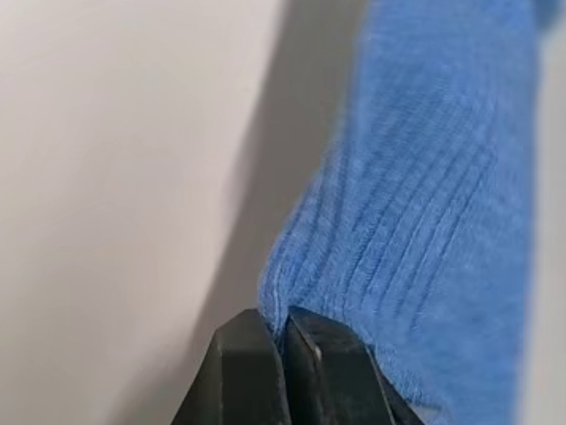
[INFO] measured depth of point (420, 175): 12 centimetres.
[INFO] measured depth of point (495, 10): 16 centimetres.
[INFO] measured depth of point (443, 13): 15 centimetres.
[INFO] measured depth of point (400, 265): 11 centimetres.
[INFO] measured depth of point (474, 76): 15 centimetres.
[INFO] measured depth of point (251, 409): 6 centimetres.
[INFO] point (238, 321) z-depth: 8 centimetres.
